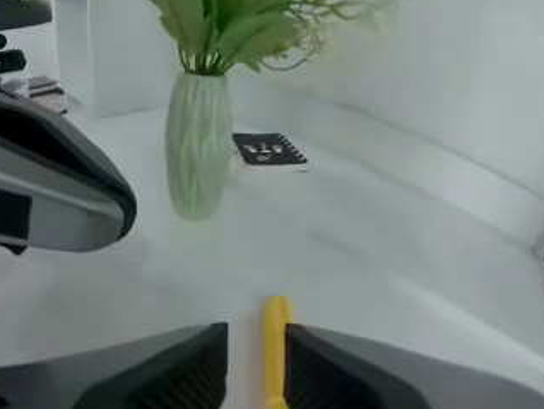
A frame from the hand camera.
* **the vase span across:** 4.9 centimeters
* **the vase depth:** 17.2 centimeters
